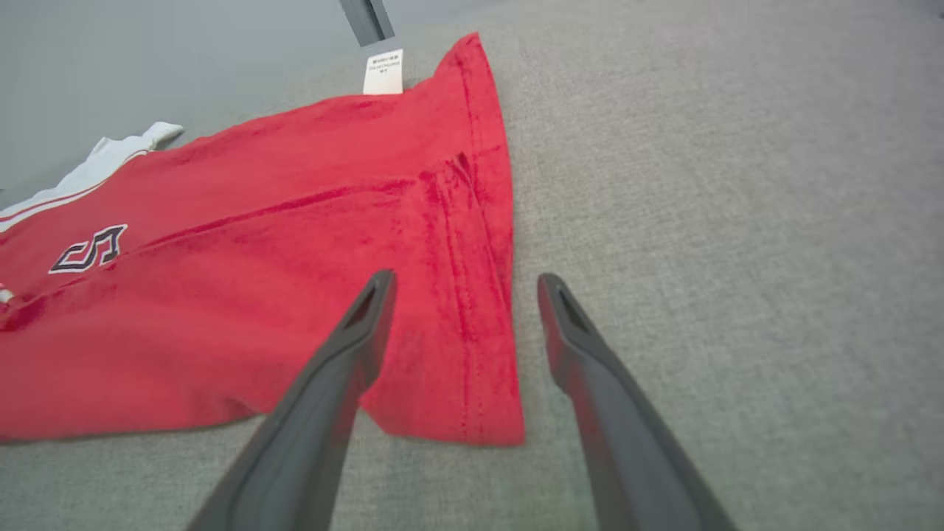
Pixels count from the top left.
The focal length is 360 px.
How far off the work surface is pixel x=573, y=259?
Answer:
~0cm
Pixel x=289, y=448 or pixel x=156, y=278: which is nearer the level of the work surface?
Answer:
pixel x=156, y=278
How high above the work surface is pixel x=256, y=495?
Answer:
~6cm
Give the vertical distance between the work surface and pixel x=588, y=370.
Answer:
~3cm
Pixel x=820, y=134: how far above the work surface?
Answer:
~0cm
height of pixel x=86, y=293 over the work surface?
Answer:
~2cm
